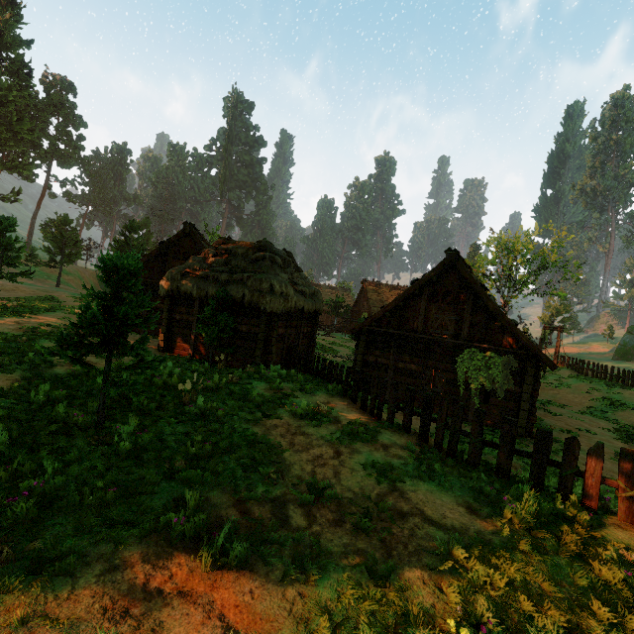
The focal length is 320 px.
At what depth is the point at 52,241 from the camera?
3769cm

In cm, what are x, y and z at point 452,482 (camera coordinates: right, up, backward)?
(255, -313, -599)

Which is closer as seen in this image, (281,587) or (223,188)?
(281,587)

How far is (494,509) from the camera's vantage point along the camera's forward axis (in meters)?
5.28

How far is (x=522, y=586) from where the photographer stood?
368cm

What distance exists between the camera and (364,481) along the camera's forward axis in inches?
225

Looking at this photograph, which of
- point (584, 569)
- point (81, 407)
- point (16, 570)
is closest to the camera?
point (16, 570)

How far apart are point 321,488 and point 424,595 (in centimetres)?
217

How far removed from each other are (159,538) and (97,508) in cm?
104

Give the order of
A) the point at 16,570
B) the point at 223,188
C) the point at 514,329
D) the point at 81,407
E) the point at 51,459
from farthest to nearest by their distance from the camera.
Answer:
the point at 223,188 > the point at 514,329 > the point at 81,407 > the point at 51,459 > the point at 16,570

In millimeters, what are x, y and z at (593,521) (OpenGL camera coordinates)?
(4568, -3375, -5230)

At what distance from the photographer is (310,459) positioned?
6.38 meters

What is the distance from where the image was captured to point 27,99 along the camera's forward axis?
4356 cm

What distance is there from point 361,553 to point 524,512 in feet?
9.39

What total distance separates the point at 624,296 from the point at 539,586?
9081 centimetres

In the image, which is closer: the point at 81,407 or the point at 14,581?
the point at 14,581

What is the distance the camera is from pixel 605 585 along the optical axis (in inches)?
151

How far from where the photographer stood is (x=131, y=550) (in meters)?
3.69

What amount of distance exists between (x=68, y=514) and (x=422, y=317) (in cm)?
1504

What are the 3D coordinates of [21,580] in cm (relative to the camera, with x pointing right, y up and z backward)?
(-288, -256, -309)

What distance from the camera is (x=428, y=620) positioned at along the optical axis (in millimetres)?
3303

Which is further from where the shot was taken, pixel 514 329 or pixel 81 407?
pixel 514 329

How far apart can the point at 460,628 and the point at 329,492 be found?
2.39m
